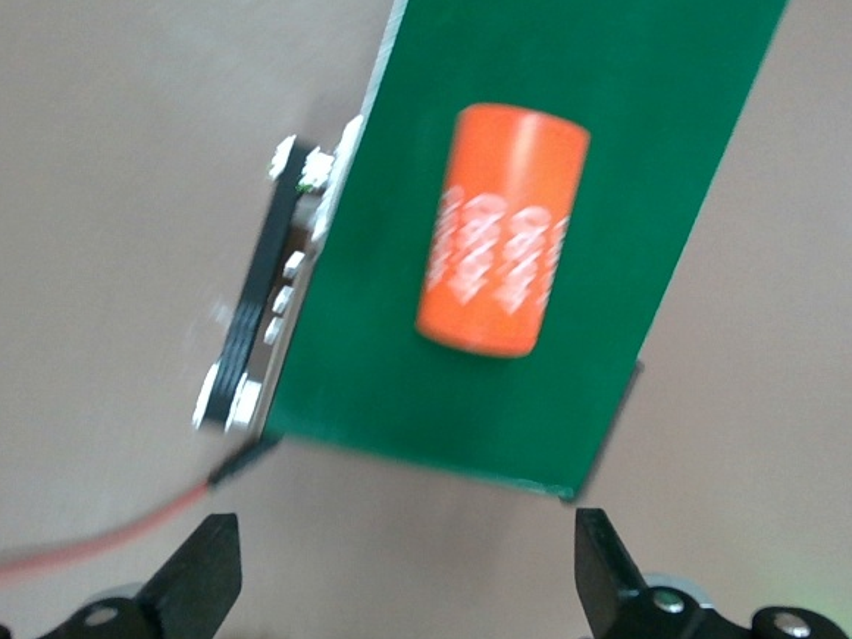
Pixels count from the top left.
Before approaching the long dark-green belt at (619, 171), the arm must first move 81 millimeters to the right and 112 millimeters up.
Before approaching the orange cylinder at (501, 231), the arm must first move 30 millimeters to the right and 86 millimeters up.
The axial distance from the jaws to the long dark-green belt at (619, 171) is 78 millimeters.
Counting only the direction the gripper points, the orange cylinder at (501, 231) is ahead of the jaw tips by 51 millimeters.
